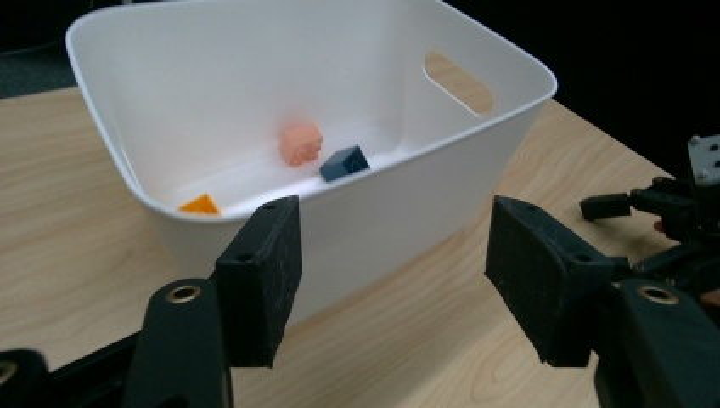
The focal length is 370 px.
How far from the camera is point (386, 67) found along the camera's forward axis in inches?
13.99

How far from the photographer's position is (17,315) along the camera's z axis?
0.773ft

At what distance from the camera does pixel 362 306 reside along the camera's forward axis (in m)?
0.276

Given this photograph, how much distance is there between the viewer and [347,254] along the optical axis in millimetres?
209

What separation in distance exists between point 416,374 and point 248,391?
0.360ft

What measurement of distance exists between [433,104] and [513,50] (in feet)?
0.301

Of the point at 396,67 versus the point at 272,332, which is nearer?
the point at 272,332

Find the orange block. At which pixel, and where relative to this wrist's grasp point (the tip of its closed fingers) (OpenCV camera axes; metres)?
[202, 204], offset (-0.130, -0.007, 0.167)

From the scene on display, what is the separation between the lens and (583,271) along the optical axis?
0.069 metres

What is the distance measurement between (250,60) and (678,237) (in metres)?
0.393

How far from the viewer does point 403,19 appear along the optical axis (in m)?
0.324

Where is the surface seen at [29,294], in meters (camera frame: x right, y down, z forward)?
(-0.222, 0.060, 0.245)

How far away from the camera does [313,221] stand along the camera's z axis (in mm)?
160

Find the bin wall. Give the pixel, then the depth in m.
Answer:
[382,211], 0.194 m

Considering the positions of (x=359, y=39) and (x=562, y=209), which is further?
(x=562, y=209)

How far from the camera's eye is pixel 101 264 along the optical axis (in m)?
0.266

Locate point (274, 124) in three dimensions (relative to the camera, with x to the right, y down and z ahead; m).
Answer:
(-0.079, -0.073, 0.337)

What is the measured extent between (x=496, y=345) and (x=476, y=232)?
10.5 cm

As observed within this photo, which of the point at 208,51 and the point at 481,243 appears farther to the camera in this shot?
the point at 481,243
